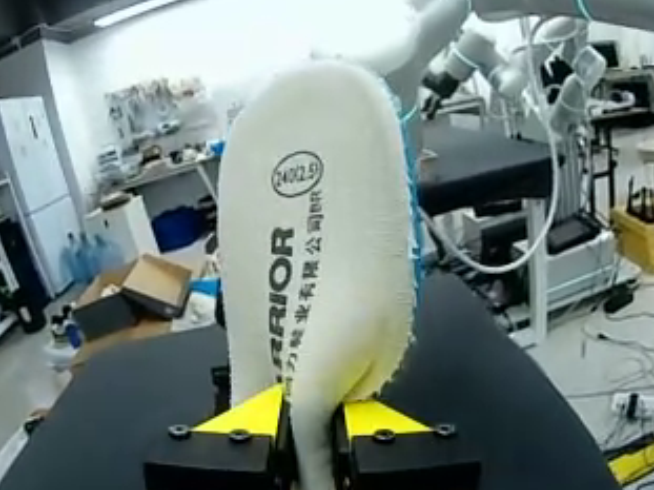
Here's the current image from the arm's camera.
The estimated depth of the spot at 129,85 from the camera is 4.3 metres.
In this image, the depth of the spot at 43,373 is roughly 2.2 metres.
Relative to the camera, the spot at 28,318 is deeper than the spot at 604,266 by 1.2 metres.
